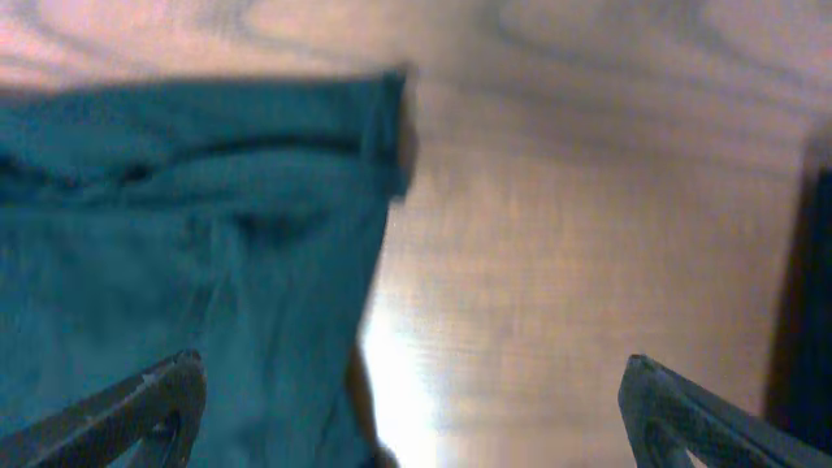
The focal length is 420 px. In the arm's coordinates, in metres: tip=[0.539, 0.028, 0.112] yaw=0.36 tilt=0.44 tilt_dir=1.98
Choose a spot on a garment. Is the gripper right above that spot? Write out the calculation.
Garment: pixel (198, 193)
Where the gripper would land: (418, 302)
Offset right in the picture ≈ -0.114 m
Offset up in the picture ≈ 0.055 m
Picture right, in the arm's axes = (cos(yaw), sin(yaw)) = (cos(0.36), sin(0.36)) = (0.936, 0.352)
Picture up, in the arm's axes = (-sin(yaw), cos(yaw)) = (-0.352, 0.936)
Move = offset right * picture right + offset up * picture up = -0.114 * (0.936, 0.352) + 0.055 * (-0.352, 0.936) = (-0.126, 0.011) m
New position = tip + move = (0.539, 0.028) + (-0.126, 0.011) = (0.413, 0.039) m
Distance to move = sqrt((-0.126)^2 + 0.011^2) = 0.126 m
Lined up (within 0.02 m)? 0.126 >= 0.02, so no
